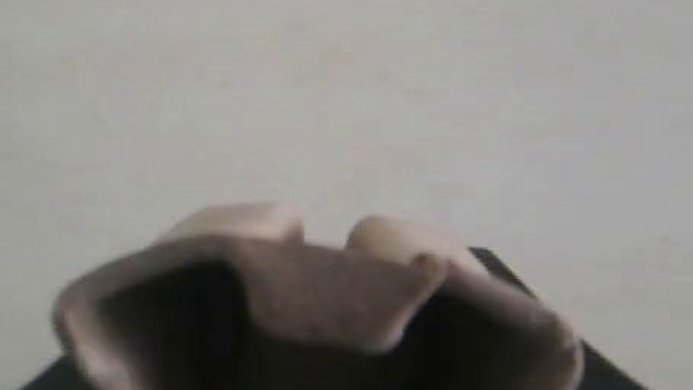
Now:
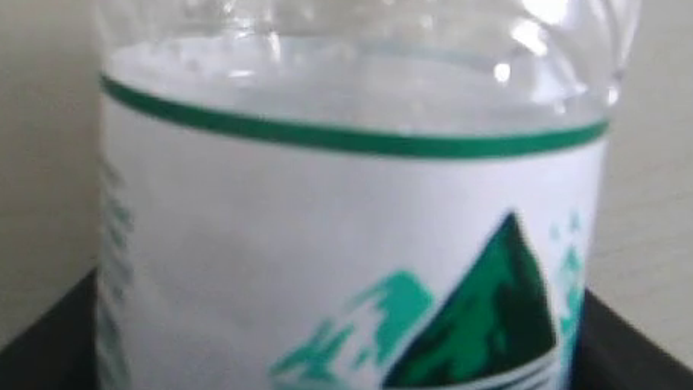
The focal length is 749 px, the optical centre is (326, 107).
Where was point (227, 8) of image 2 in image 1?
out of view
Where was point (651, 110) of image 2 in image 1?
out of view
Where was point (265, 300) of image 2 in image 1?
out of view
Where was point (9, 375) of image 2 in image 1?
on the gripper
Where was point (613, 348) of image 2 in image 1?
on the gripper
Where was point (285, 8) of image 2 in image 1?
out of view
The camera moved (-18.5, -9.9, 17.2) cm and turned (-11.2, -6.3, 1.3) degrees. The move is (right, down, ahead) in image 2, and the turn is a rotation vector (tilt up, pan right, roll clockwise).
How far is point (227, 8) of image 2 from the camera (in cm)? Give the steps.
In image 1: out of view, so can't triangulate
Depth ~ 12.3 cm
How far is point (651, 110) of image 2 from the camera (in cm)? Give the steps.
In image 1: out of view, so can't triangulate
Depth ~ 12.8 cm
